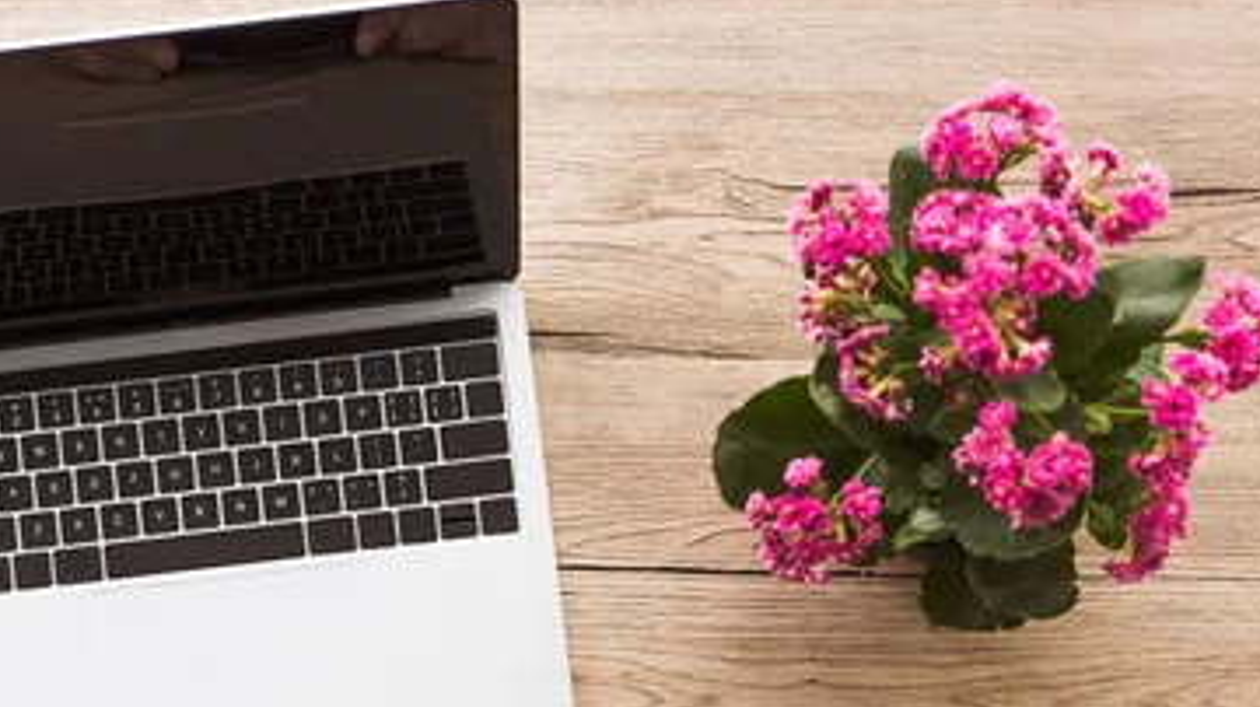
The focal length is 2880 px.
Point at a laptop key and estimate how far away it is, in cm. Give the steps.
Location: (204, 551)
Edge pixels: (106, 565), (302, 537)
Size in pixels = √((302 − 106)² + (565 − 537)²) = 198 px
True size ≈ 9.2 cm
Depth = focal length × true size / size in pixels = 2880 × 9.2 / 198 = 133.8 cm
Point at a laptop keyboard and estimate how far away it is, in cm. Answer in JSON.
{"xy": [218, 456], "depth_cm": 134.0}
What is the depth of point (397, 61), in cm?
120.1
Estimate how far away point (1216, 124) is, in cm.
136.4
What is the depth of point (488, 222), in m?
1.304
